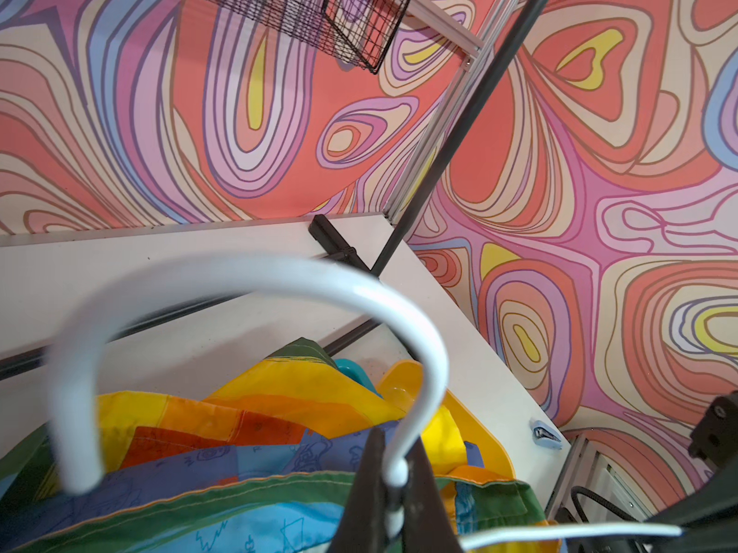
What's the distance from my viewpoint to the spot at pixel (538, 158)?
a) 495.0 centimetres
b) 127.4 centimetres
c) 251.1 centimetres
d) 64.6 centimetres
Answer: d
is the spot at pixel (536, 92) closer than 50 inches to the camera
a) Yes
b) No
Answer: a
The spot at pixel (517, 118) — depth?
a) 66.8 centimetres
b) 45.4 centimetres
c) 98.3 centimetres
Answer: a
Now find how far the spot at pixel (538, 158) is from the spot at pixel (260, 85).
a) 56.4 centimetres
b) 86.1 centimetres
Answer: a
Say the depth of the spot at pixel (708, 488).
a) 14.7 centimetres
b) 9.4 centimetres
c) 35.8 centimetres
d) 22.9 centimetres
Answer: a
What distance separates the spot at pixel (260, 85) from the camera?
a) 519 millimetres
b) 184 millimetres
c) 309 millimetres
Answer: a
